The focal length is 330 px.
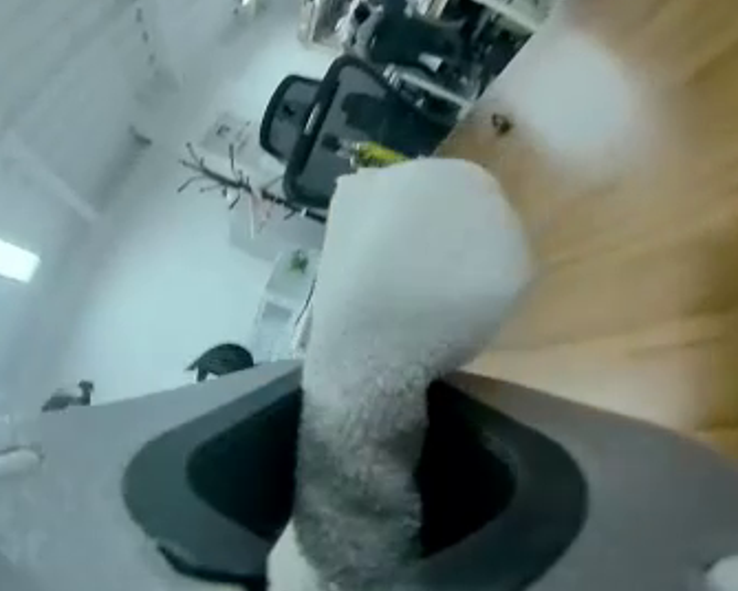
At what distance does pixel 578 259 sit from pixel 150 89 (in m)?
3.755

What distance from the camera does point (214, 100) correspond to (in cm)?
272.8

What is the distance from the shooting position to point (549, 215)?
0.823ft

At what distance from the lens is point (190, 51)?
2.634 metres

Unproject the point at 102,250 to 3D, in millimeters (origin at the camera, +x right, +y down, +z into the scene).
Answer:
(-2332, -258, 2452)

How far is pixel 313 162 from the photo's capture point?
0.955m

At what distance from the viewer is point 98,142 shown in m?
2.196

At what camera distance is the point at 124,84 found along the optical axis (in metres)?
2.098

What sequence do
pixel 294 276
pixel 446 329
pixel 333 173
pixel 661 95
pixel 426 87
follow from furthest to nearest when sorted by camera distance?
pixel 426 87 → pixel 294 276 → pixel 333 173 → pixel 661 95 → pixel 446 329

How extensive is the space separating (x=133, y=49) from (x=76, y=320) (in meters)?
2.389

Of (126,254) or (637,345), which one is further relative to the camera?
(126,254)

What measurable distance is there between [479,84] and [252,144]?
82.90 inches

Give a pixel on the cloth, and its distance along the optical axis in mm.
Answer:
(391, 358), 77 mm

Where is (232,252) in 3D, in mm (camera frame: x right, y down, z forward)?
(-1149, -323, 2674)

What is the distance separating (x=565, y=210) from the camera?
23.3cm

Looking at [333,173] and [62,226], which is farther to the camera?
[62,226]

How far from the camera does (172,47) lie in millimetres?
2169

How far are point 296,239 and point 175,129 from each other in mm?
1781
